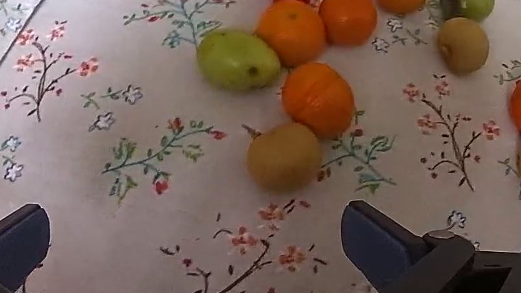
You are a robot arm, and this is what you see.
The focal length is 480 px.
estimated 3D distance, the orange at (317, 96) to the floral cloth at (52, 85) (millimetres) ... 127
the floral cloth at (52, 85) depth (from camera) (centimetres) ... 23
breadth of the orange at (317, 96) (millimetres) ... 33
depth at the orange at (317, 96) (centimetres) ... 19
